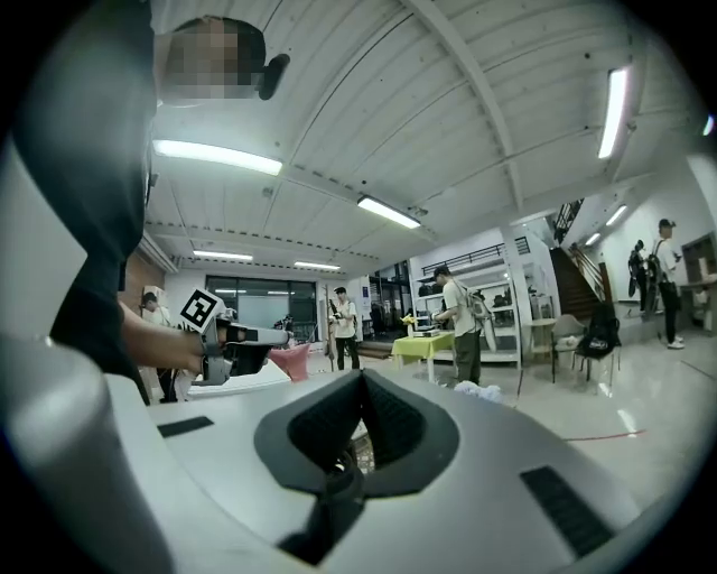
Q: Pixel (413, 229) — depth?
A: 3.18m
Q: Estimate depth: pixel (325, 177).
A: 1.90m
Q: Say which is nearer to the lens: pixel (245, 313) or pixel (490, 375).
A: pixel (490, 375)
